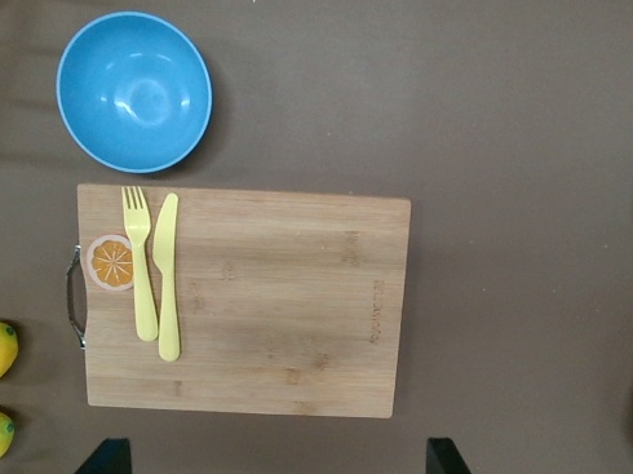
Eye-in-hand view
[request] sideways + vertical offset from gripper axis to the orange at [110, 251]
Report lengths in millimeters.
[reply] The gripper should go 191 mm left and 41 mm up.
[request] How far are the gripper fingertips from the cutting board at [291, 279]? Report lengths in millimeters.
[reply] 350 mm from the fingertips.
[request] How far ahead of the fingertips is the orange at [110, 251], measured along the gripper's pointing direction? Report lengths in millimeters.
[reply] About 340 mm along the axis.
